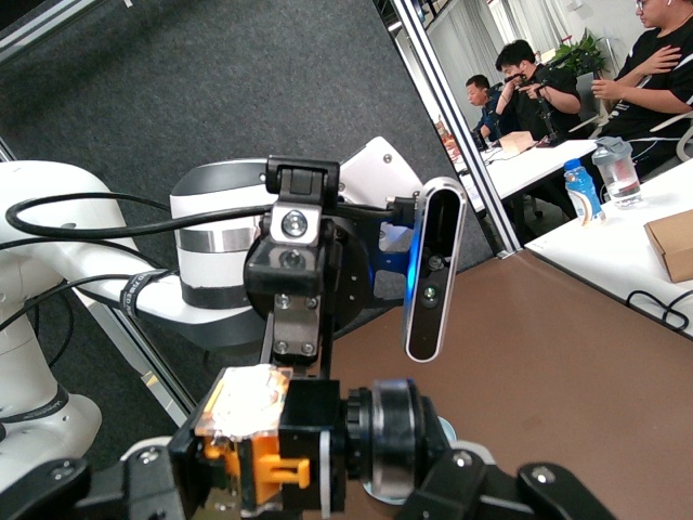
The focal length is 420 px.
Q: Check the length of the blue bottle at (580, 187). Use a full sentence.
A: Lengthwise, the blue bottle at (580, 187) comes in at around 0.193 metres.
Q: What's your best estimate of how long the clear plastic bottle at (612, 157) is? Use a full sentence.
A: End to end, the clear plastic bottle at (612, 157) spans about 0.210 metres.
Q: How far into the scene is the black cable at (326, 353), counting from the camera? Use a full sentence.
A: The black cable at (326, 353) appears at a camera distance of 0.205 metres.
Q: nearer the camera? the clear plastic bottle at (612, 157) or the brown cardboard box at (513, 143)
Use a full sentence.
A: Comparing the clear plastic bottle at (612, 157) with the brown cardboard box at (513, 143), the nearer to the camera is the clear plastic bottle.
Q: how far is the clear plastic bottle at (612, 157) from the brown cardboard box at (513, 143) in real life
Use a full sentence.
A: The brown cardboard box at (513, 143) and the clear plastic bottle at (612, 157) are 1.487 metres apart.
